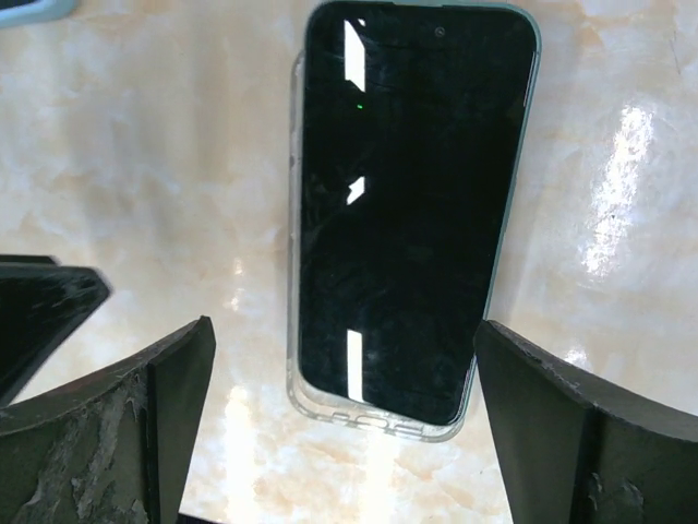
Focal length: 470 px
Estimate the real-world distance between the surface at (x=194, y=294) and the surface at (x=21, y=337). Give it in centimetres. Round it.
=> 7 centimetres.
What's the distance to the surface at (x=584, y=263) from the camera position? Give it in centimetres. Round it.
=> 17 centimetres.
how far is it the surface at (x=584, y=263) to the surface at (x=692, y=330)
Give it in centimetres. Round it.
=> 5 centimetres.
How far is the surface at (x=692, y=330) from me, looking through this camera? Give it in centimetres. Round it.
=> 17 centimetres.
In this picture, how far from the camera is the surface at (x=194, y=294)? Give it in centimetres. Round it.
=> 21 centimetres.
How much distance separates the camera from the surface at (x=152, y=97)? Give it in centimetres. Round it.
=> 19 centimetres.
Identify whichever of the surface at (x=472, y=119) and the surface at (x=95, y=361) lies farther from the camera.
=> The surface at (x=95, y=361).
